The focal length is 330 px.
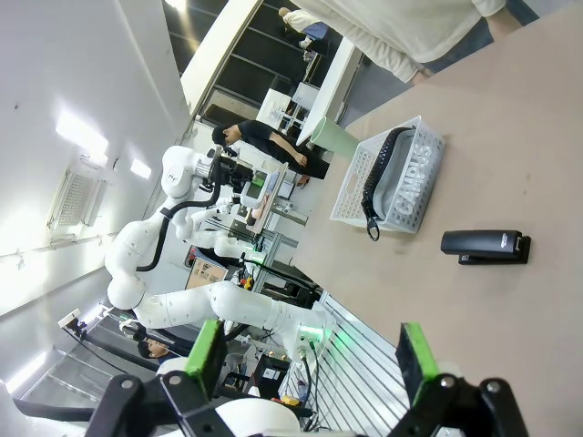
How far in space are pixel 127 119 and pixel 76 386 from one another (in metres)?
2.908

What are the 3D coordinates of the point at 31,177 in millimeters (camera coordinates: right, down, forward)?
(-1854, -337, 1819)

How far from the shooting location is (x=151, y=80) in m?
3.286

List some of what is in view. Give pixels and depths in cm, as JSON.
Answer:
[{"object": "stapler", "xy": [485, 247], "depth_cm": 34.2}]

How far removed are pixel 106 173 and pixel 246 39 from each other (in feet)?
12.627

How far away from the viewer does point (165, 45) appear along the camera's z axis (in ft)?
10.207

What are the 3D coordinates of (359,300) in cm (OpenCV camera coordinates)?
(13.8, 15.5, 66.1)

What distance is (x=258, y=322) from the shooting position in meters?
1.012

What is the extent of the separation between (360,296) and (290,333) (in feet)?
1.566

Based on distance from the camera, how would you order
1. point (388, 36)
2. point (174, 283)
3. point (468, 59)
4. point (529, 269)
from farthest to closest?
point (174, 283) > point (388, 36) > point (468, 59) > point (529, 269)

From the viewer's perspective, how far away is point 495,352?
0.307 meters

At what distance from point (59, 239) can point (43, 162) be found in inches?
39.84

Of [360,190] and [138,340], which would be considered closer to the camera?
[360,190]

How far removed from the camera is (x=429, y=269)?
49.0 centimetres

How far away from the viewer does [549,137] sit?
12.75 inches

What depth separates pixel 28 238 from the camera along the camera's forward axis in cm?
201.4

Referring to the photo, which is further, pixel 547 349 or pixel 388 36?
pixel 388 36

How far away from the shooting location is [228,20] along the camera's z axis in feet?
17.055
